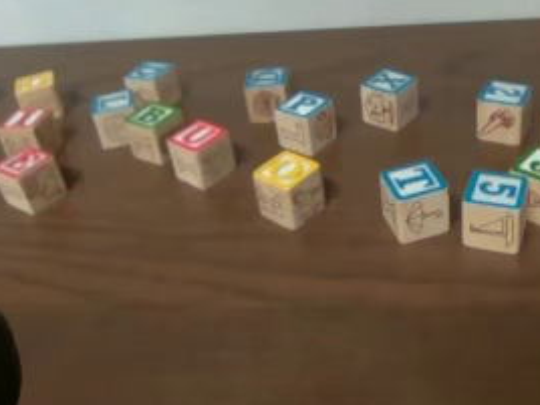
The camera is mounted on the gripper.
The width across the red-faced cube at x=202, y=152 works out to 0.04 meters.
The depth of the red-faced cube at x=202, y=152 is 0.41 meters.
